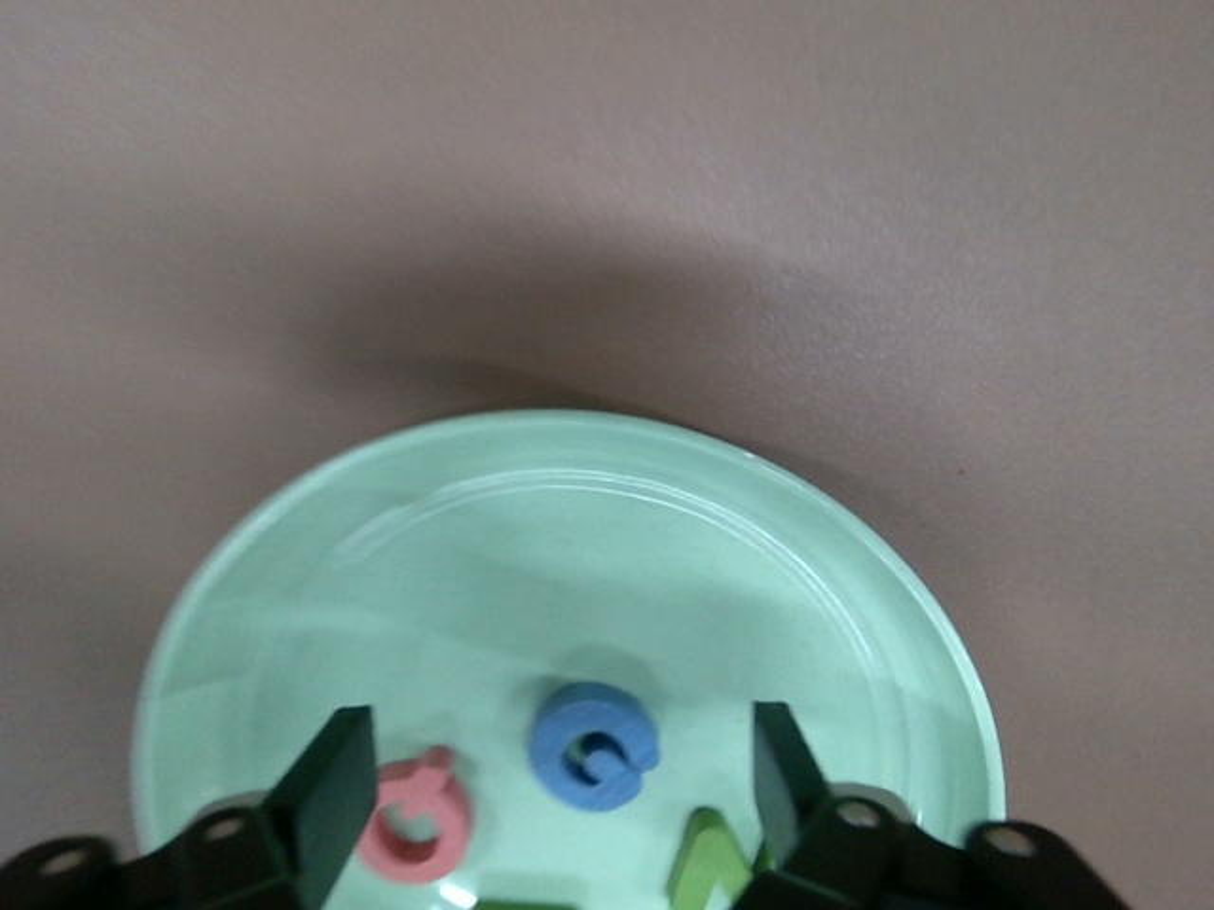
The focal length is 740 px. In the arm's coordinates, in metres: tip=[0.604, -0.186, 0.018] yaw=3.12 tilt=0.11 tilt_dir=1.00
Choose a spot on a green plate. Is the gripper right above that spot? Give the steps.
Green plate: pixel (475, 564)
Spot straight below the gripper: (569, 691)
Gap right in the picture ≈ -0.023 m
Gap up in the picture ≈ 0.031 m
Picture right, in the arm's axes = (cos(yaw), sin(yaw)) = (cos(3.12), sin(3.12)) = (-1.000, 0.022)
Picture up, in the arm's axes = (-sin(yaw), cos(yaw)) = (-0.022, -1.000)
Move = gap right × picture right + gap up × picture up = -0.023 × (-1.000, 0.022) + 0.031 × (-0.022, -1.000) = (0.022, -0.032) m
Target = tip + move = (0.604, -0.186) + (0.022, -0.032) = (0.626, -0.218) m
Distance to move = √(0.022² + (-0.032)²) = 0.039 m
Lined up (within 0.02 m)? 0.039 ≥ 0.02, so no
